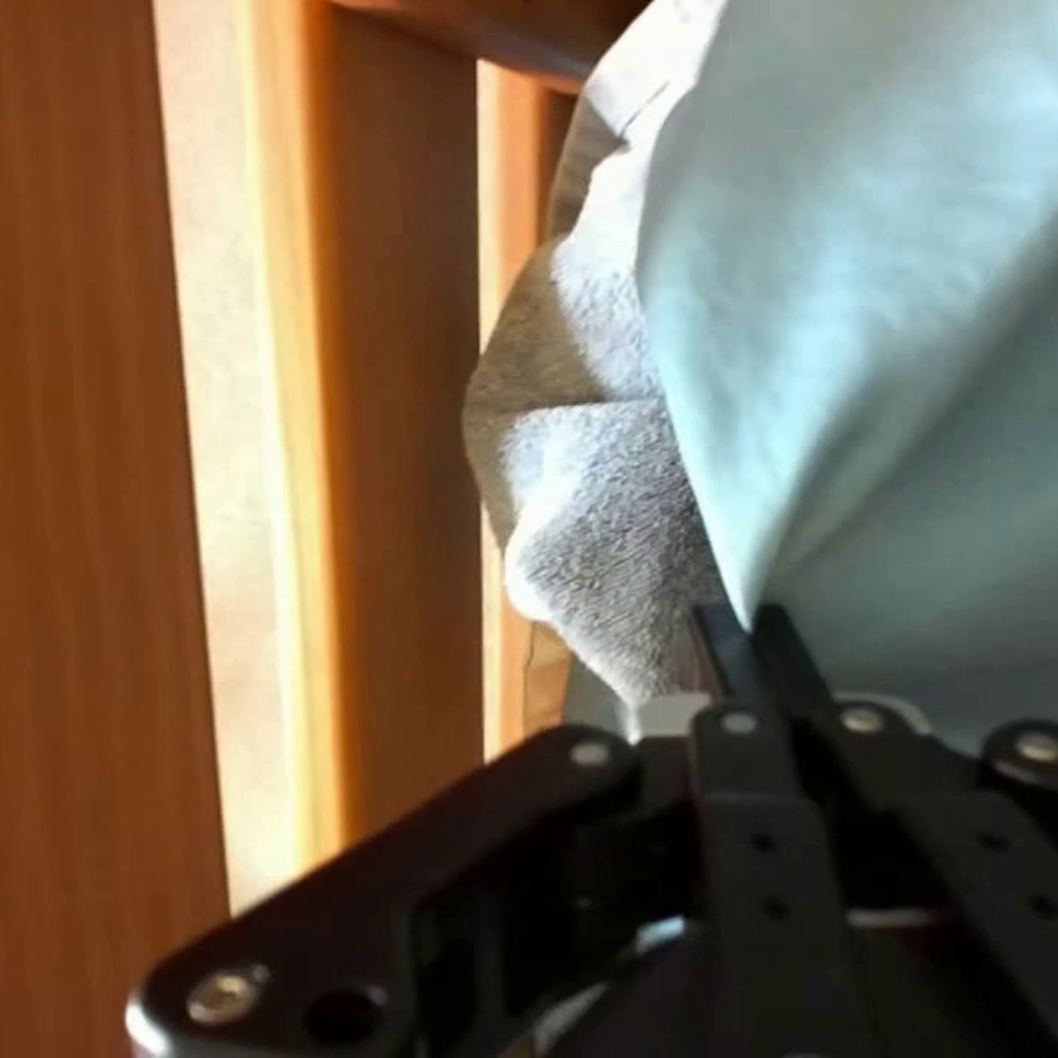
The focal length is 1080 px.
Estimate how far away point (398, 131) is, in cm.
40.0
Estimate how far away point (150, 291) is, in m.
0.282
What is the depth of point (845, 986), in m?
0.077
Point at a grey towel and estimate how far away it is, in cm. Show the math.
Position in the image: (573, 450)
Endpoints: (592, 669), (593, 74)
Apparent size = sqrt((593 - 592)**2 + (669 - 74)**2) = 595 px
Real size ~ 20.3 cm
Depth = focal length * real size / apparent size = 1080 * 20.3 / 595 = 36.8 cm
